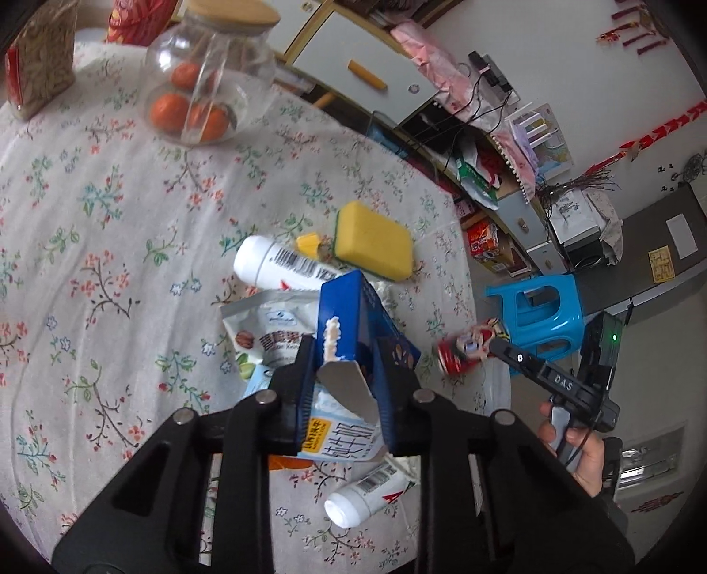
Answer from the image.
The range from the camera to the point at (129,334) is 14 cm.
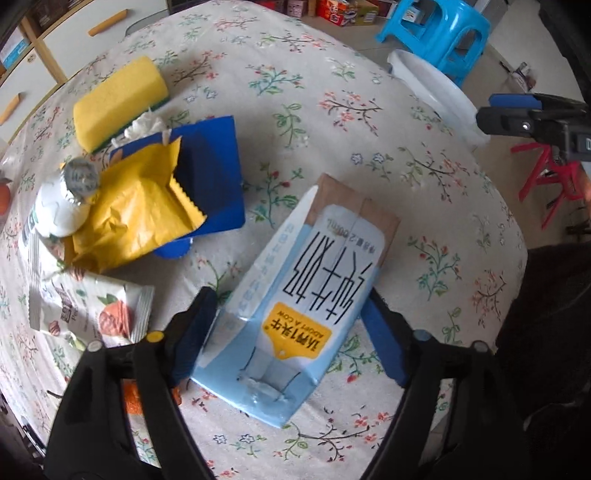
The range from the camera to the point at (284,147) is 15 cm.
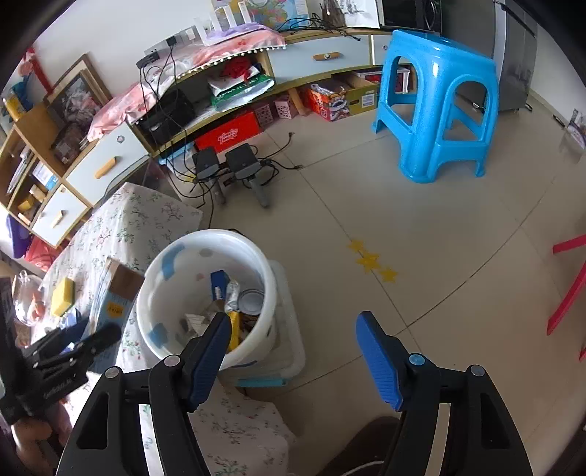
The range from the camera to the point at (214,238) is 30 cm.
